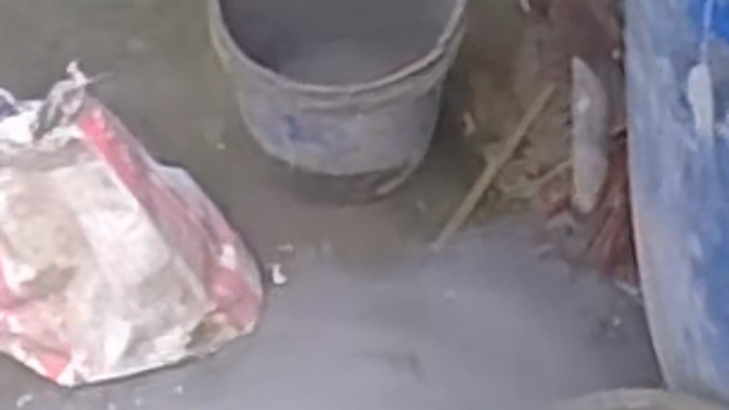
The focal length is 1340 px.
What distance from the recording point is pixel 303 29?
1.70 m

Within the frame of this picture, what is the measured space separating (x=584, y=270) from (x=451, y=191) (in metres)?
0.20

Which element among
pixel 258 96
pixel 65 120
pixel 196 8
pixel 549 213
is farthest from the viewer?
pixel 196 8

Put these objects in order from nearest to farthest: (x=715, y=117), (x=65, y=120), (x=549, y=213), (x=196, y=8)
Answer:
(x=715, y=117) → (x=65, y=120) → (x=549, y=213) → (x=196, y=8)

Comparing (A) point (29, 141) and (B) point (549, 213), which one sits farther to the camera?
(B) point (549, 213)

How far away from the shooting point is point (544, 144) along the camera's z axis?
1.80 meters

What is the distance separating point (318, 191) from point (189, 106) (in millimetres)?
273

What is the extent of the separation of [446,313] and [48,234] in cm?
51.4

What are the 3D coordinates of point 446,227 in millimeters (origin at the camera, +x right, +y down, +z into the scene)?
(106, 29, 1770)

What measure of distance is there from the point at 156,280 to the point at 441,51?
0.42m

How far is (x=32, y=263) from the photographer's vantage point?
1530 millimetres

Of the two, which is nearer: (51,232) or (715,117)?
(715,117)

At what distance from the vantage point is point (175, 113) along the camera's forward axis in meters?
1.90

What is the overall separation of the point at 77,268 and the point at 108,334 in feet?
0.34

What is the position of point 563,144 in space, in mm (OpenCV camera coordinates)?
(260, -80, 1792)

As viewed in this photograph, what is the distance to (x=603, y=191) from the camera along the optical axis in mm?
1665

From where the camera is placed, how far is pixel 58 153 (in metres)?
1.41

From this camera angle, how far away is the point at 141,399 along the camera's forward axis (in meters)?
1.64

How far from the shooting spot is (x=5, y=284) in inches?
61.40

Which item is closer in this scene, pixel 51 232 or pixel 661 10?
pixel 661 10

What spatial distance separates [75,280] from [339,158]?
1.191 feet

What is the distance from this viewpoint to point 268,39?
5.568 ft

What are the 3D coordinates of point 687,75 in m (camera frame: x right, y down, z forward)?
(0.231, -0.094, 0.990)
